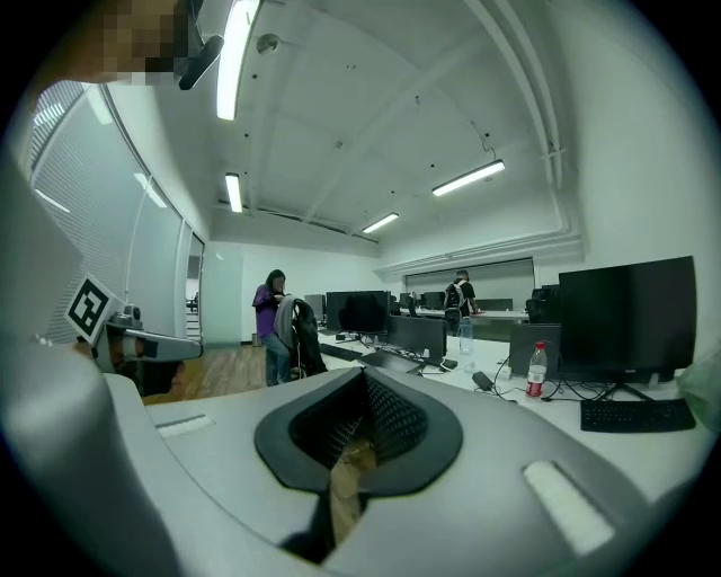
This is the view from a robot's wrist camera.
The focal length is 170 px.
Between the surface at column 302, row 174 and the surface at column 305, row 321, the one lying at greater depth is the surface at column 302, row 174.
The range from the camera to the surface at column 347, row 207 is 13.7 ft.
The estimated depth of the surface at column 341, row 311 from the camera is 4.9 ft.
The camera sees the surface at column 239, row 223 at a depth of 11.7 ft.
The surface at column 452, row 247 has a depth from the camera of 12.1 ft.
